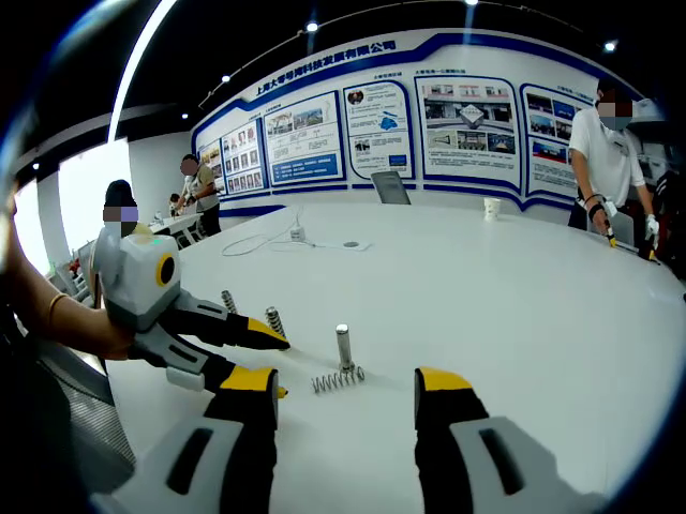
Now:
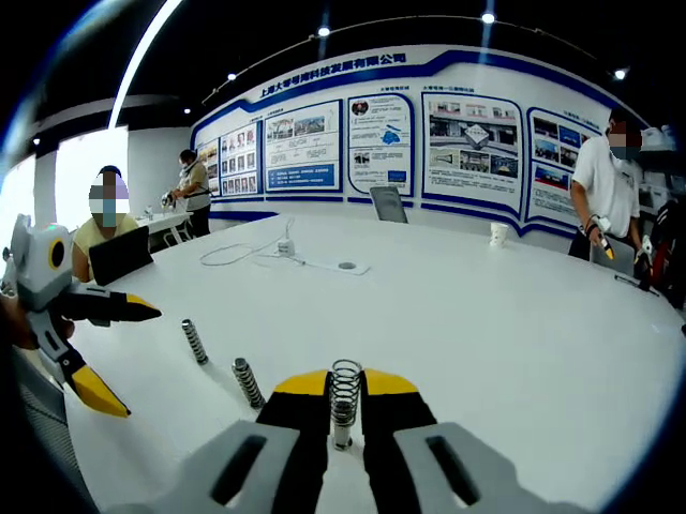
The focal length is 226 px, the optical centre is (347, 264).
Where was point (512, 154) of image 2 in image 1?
[508, 131]
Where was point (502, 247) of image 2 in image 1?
[496, 221]
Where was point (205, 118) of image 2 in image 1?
[203, 121]
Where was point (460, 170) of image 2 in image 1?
[458, 150]
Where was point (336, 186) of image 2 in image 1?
[339, 175]
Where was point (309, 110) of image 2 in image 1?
[306, 104]
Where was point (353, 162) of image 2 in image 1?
[354, 150]
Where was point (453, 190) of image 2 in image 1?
[453, 169]
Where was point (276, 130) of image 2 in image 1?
[275, 125]
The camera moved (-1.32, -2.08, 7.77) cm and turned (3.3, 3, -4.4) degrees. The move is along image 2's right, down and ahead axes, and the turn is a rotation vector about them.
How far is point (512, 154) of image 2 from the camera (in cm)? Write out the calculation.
Match in image 1: (508, 131)
Lens distortion: too large to triangulate
Estimated depth: about 140.3 cm
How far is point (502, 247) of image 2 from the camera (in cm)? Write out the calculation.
Match in image 1: (496, 221)
Lens distortion: too large to triangulate
Estimated depth: about 67.7 cm
